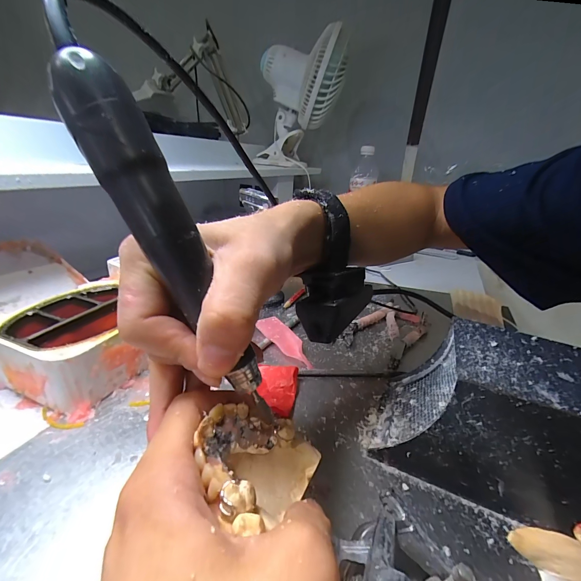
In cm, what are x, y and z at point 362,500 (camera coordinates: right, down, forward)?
(4.4, 12.9, 18.5)

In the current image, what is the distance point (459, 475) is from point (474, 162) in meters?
0.922

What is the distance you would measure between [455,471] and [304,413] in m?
0.108

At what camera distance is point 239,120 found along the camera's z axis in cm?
108.2

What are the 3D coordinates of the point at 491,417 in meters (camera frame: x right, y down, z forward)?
(0.109, 0.069, 0.164)

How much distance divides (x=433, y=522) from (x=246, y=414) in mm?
134

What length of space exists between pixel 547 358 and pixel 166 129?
0.703 meters

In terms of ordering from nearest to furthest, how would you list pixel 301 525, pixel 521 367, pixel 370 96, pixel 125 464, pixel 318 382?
pixel 301 525 < pixel 521 367 < pixel 125 464 < pixel 318 382 < pixel 370 96

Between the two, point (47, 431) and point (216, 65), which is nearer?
point (47, 431)

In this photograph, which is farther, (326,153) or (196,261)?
(326,153)

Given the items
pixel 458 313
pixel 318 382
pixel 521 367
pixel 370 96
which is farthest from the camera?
pixel 370 96

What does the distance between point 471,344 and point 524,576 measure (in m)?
0.120

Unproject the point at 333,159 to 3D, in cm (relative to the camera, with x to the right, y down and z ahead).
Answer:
(14.5, -44.3, 101.8)

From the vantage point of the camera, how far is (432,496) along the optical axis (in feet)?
0.623

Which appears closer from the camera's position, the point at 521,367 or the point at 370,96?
the point at 521,367

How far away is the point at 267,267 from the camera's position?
0.128 metres

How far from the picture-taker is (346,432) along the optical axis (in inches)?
9.03

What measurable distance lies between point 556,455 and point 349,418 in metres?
0.126

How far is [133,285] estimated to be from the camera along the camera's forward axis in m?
0.129

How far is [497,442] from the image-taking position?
16.7 cm

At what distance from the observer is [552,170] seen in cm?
22.0

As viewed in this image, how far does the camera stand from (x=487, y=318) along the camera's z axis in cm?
42.1

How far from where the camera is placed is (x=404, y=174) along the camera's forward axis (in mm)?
939
